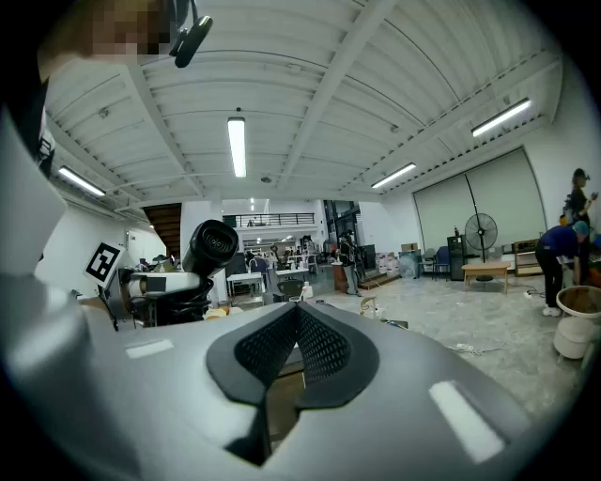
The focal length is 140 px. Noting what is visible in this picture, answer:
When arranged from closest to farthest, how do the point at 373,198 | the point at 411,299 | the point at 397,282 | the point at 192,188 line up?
the point at 411,299 → the point at 192,188 → the point at 397,282 → the point at 373,198

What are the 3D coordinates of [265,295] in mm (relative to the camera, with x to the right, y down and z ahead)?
(-824, 1458, 3244)

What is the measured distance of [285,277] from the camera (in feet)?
10.280

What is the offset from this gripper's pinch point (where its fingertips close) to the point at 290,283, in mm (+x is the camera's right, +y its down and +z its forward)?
(-161, 878, 2571)

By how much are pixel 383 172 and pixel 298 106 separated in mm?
2705

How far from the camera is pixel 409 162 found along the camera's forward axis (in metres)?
2.586

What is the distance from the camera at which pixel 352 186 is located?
3875 mm

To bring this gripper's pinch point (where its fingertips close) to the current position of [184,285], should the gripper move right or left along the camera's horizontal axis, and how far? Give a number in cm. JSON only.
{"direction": "left", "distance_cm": 14.0}

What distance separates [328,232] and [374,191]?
7.168 ft

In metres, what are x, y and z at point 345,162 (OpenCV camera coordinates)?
(0.960, -1.518, 2.706)

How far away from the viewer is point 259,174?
285.0cm

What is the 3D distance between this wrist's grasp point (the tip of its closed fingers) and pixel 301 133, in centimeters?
219.5

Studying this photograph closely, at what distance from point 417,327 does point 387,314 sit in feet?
1.943

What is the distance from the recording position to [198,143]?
165.6 cm

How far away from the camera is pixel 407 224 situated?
3905 millimetres

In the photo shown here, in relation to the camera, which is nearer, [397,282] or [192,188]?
[192,188]

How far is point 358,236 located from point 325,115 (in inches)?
171.15

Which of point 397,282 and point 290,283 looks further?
point 397,282

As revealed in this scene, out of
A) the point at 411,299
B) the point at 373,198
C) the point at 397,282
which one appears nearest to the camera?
the point at 411,299

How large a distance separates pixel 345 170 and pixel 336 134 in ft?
3.894

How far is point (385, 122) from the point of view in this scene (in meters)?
1.586

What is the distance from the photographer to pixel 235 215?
497.3cm

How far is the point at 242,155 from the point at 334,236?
4104mm

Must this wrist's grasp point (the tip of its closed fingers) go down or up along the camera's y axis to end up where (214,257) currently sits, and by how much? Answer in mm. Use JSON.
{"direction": "up", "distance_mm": 24}

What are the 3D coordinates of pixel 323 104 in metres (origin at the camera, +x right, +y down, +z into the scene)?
(0.269, -1.446, 1.227)

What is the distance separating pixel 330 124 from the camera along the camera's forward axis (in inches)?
66.70

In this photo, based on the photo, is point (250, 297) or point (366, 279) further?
point (366, 279)
